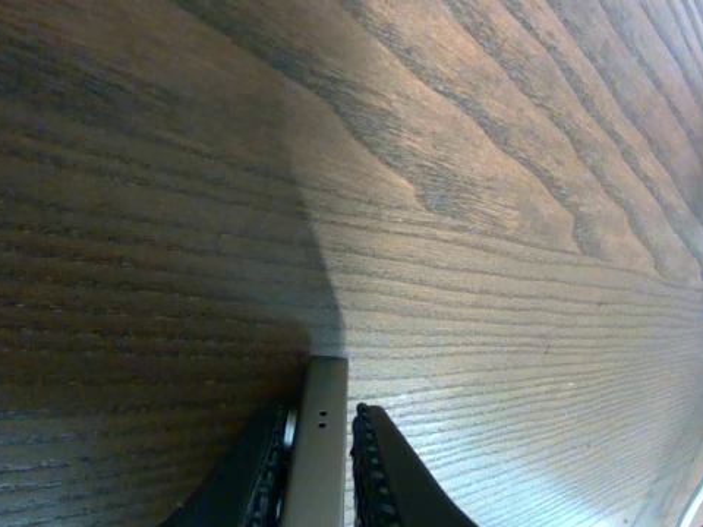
**Question:** So how far away from us is pixel (289, 119) in this picture, in centimeters? Reply in plain English.
**Answer:** About 8.0 centimeters.

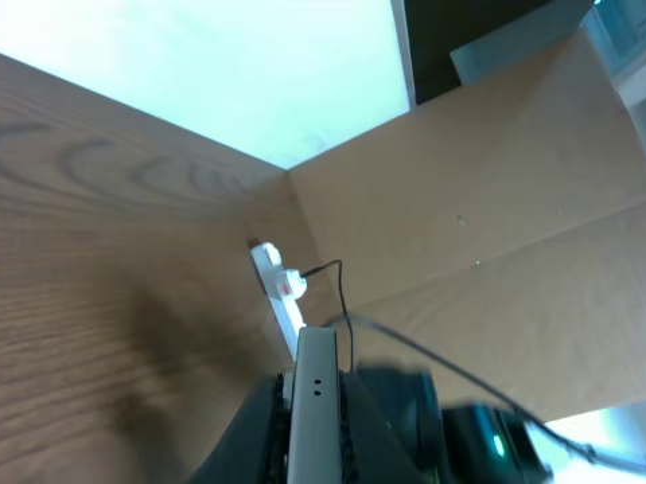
**Question:** So how far away from us is pixel (600, 176) in this picture, in centimeters? Reply in plain English.
**Answer:** About 96.7 centimeters.

